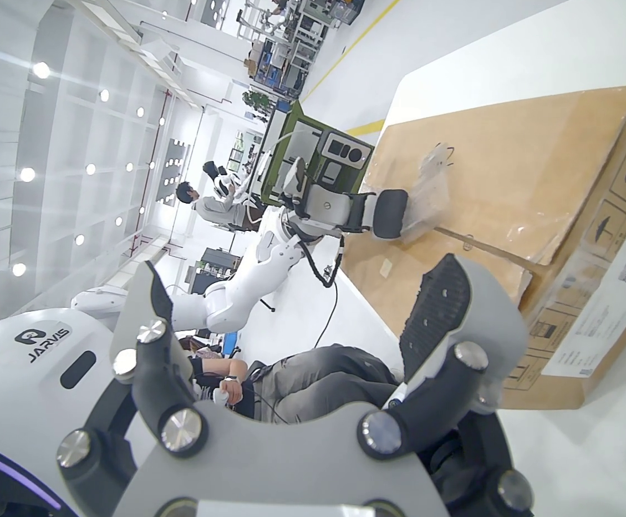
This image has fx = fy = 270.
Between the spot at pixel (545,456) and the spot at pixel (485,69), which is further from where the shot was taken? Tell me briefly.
That would be the spot at pixel (485,69).

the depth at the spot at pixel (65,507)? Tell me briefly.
Estimated at 0.27 m.

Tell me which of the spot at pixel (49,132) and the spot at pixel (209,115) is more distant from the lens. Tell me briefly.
I think the spot at pixel (209,115).

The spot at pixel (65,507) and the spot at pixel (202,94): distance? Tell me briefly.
Just about 7.21 m.

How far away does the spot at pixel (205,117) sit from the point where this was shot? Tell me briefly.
That's 5.93 m.

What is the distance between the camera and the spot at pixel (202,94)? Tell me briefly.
The camera is 5.74 m from the spot at pixel (202,94).

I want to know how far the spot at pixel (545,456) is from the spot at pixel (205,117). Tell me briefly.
Around 7.25 m, point to point.

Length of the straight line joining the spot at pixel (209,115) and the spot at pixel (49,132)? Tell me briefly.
3.30 m or so.

